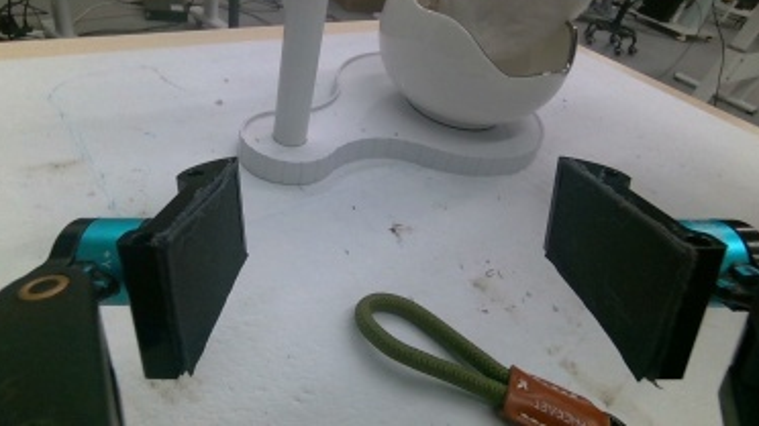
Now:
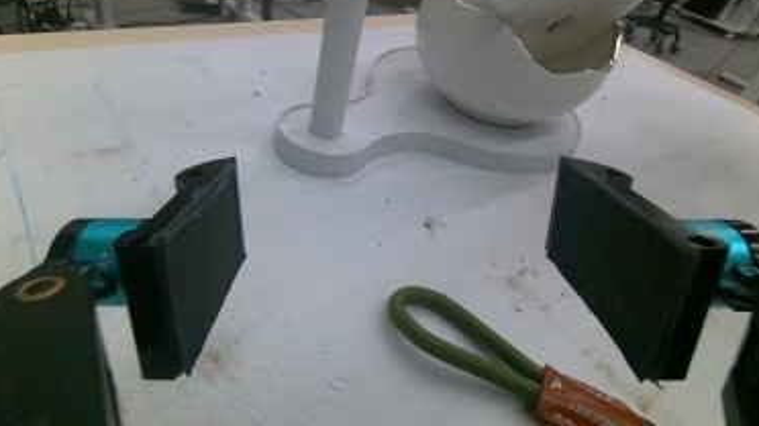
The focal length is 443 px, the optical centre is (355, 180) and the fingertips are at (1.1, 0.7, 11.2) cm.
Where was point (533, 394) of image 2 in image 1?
[500, 396]
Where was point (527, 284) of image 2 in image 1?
[493, 285]
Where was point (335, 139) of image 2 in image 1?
[300, 147]
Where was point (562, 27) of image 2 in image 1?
[517, 31]
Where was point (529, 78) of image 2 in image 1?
[491, 82]
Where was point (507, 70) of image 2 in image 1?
[467, 74]
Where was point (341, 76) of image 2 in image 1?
[304, 82]
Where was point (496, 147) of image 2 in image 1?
[461, 151]
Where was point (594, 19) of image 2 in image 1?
[547, 23]
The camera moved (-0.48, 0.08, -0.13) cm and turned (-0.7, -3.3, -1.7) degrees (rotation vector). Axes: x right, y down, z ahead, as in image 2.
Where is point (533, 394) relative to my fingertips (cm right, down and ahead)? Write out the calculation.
Match in image 1: (500, 396)
Lens distortion: small
Corrected for the turn = (500, 396) rotated by (0.7, 3.3, 1.7) degrees = (521, 398)
Shift in x = 521 - 533 = -12 px
Pixels from centre = 521 - 355 = 166 px
Depth = (focal length * move right - pixels from centre * move ahead) / shift = (443 * (-0.48) - 166 * (-0.13)) / (-12) = (-212.64 - (-21.58)) / (-12) = -191.06 / (-12) = 15.9 cm
Right of the camera: about 6.5 cm
Down from the camera: about 7.8 cm
Offset = (right, down, depth) - fingertips = (6.5, 7.8, 15.9) - (1.1, 0.7, 11.2) = (5.4, 7.1, 4.7) cm
Between the fingers? no
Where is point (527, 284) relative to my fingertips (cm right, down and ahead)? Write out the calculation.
Match in image 1: (493, 285)
Lens distortion: small
Corrected for the turn = (493, 285) rotated by (0.7, 3.3, 1.7) degrees = (518, 286)
Shift in x = 518 - 527 = -9 px, too small to triangulate
Estimated depth: about 21.7 cm
Right of the camera = (x - centre x) * depth / focal length = (527 - 355) * 21.7 / 443 = 8.4 cm
Down from the camera = (y - centre y) * depth / focal length = (284 - 180) * 21.7 / 443 = 5.1 cm
Offset = (right, down, depth) - fingertips = (8.4, 5.1, 21.7) - (1.1, 0.7, 11.2) = (7.3, 4.4, 10.5) cm
Between the fingers? no
